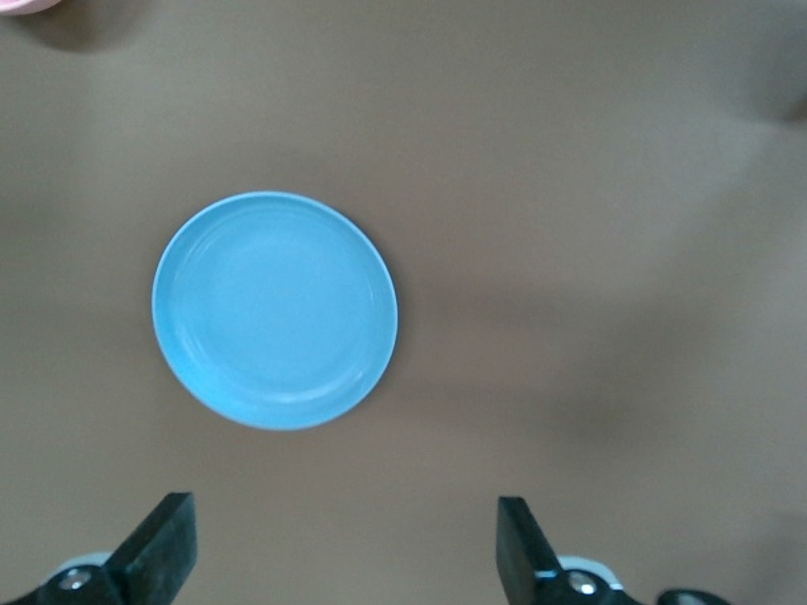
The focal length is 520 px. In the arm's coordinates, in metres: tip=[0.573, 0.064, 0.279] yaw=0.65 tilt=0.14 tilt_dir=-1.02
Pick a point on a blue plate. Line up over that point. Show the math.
Blue plate: pixel (273, 299)
Going straight down, the gripper lands at: (372, 310)
Gap right in the picture ≈ -0.084 m
Gap up in the picture ≈ 0.009 m
Picture right, in the arm's axes = (cos(yaw), sin(yaw)) = (cos(0.65), sin(0.65)) = (0.796, 0.605)
Picture up, in the arm's axes = (-sin(yaw), cos(yaw)) = (-0.605, 0.796)
Move = gap right × picture right + gap up × picture up = -0.084 × (0.796, 0.605) + 0.009 × (-0.605, 0.796) = (-0.072, -0.044) m
New position = tip + move = (0.573, 0.064) + (-0.072, -0.044) = (0.501, 0.020) m
Distance to move = √((-0.072)² + (-0.044)²) = 0.084 m
Already lined up (within 0.02 m)? 0.084 ≥ 0.02, so no
